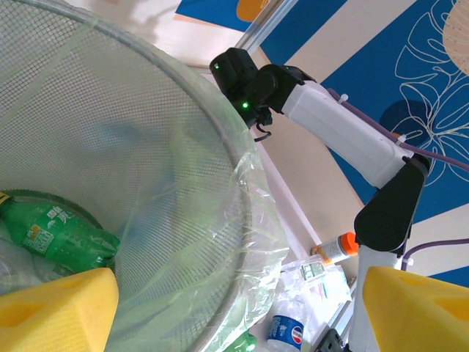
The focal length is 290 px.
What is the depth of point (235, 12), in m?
0.723
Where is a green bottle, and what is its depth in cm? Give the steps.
Position in the image: (42, 227)
Endpoints: (42, 256), (64, 209)
Size in pixels = √((64 - 42)² + (256 - 209)²) = 52 px
Actual size ≈ 6.0 cm
Depth = focal length · actual size / size in pixels = 290 · 6.0 / 52 = 33.5 cm
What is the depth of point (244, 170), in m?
0.242
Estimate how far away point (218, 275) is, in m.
0.197
